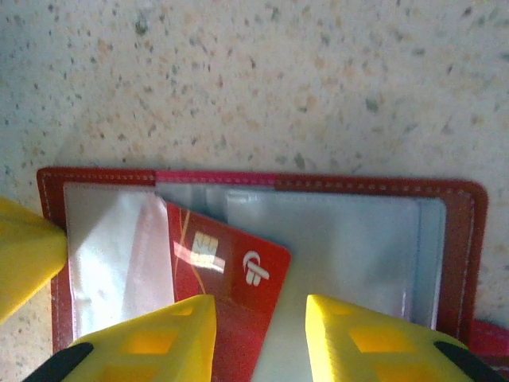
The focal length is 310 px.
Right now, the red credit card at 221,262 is 2.3 cm from the gripper tips.
